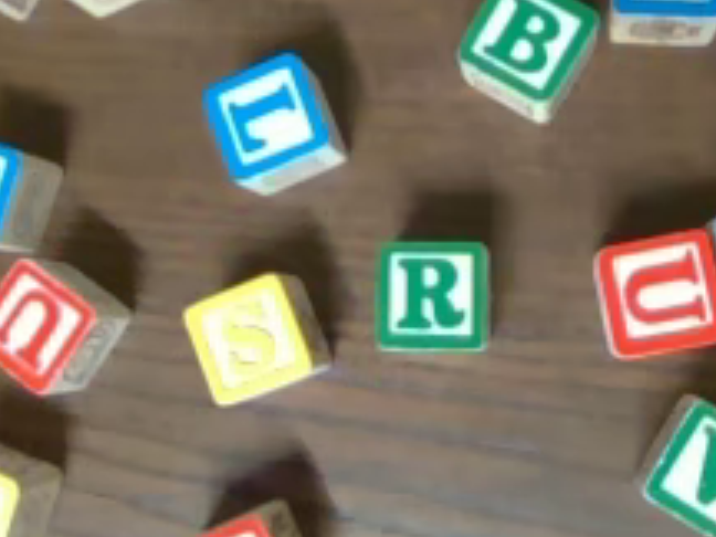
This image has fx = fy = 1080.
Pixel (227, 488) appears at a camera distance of 33.5 cm.
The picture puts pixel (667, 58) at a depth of 31.8 cm.
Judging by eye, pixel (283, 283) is 30.7 cm from the camera.
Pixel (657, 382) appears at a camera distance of 31.4 cm.
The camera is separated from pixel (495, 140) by 32.6 cm.
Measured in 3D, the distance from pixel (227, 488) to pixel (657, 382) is 13.4 cm.
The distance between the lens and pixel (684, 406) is 29.1 cm.
